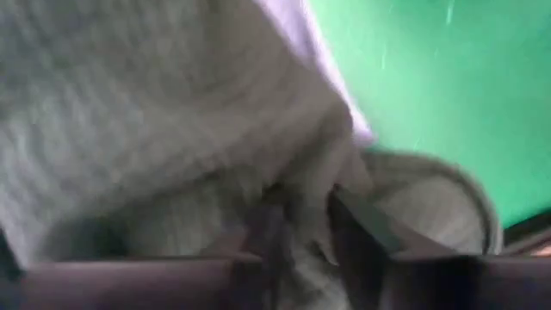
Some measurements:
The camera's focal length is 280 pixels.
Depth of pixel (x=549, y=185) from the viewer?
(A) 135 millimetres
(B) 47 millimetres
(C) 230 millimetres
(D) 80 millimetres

C

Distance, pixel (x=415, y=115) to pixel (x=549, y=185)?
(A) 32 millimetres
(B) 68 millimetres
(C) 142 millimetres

C

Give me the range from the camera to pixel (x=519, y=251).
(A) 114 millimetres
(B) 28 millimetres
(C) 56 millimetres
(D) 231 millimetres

D

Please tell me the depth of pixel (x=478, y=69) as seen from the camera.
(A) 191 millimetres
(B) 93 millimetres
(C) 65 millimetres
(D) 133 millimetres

A

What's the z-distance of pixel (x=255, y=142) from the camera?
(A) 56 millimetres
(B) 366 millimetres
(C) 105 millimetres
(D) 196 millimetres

C

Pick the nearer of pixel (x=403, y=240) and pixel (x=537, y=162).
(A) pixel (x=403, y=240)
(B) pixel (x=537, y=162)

A

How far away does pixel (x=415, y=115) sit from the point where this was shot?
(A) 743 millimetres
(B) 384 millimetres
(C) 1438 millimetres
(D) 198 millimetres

D

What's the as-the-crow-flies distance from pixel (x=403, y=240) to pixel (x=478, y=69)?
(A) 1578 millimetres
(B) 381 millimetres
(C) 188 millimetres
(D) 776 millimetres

C

